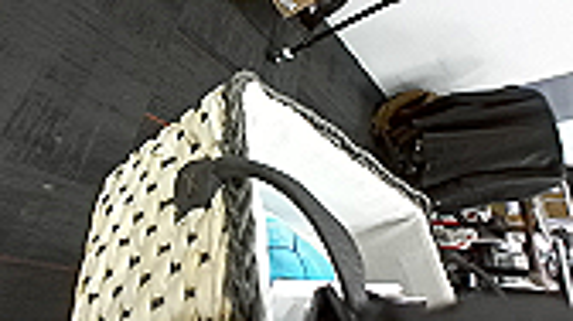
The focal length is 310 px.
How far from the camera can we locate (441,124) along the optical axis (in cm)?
160.1

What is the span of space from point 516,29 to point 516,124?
0.526 metres

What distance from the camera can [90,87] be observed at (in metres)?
0.785

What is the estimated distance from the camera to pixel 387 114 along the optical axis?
2.034 meters

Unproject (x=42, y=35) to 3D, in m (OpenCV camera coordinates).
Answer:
(-0.568, -0.316, 0.719)

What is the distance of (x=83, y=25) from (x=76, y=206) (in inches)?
18.48

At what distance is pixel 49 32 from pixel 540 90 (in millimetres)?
2408

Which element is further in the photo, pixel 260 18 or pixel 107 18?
pixel 260 18

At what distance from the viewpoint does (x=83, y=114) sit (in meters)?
0.763

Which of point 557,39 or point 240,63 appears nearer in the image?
point 240,63

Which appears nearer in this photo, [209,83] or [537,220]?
[209,83]

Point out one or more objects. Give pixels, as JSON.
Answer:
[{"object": "woven basket", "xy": [162, 247]}, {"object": "dark arched handle", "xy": [308, 199]}]

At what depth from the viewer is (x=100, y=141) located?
785 mm

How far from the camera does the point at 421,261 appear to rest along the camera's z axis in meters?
0.401

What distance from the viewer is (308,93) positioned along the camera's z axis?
5.169 feet

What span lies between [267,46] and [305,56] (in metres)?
0.294

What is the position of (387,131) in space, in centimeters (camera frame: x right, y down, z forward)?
(69.7, -25.2, 204.4)

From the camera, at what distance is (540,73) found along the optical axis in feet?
5.700
